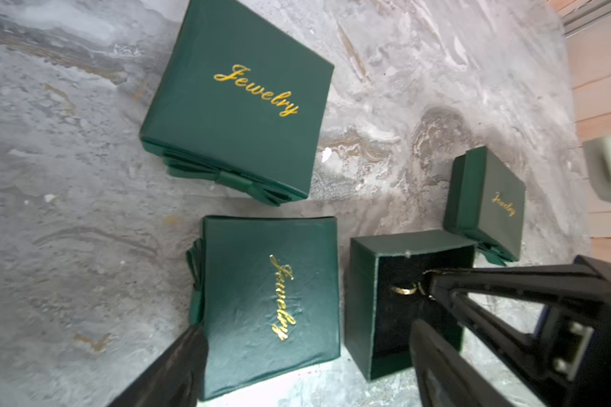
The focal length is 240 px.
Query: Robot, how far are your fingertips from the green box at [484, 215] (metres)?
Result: Close to 0.211 metres.
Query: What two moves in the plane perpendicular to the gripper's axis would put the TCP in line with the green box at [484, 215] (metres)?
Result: You'd move 0.163 metres to the right and 0.029 metres down.
